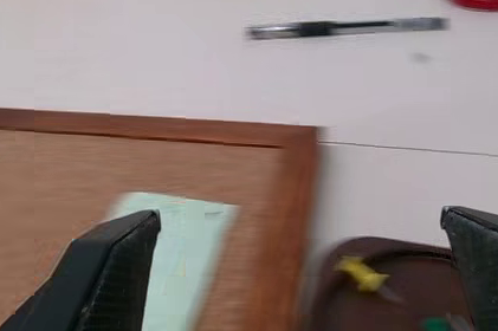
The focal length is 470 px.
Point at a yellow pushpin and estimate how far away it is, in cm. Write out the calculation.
Position in the image: (368, 279)
Edge pixels: (338, 261), (403, 301)
Apparent size = √((403 - 338)² + (301 - 261)²) = 76 px
Physical size ≈ 2.7 cm
Distance from the camera = focal length · physical size / apparent size = 470 · 2.7 / 76 = 16.7 cm
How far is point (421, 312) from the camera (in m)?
0.16
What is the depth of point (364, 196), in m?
0.22
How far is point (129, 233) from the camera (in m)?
0.08
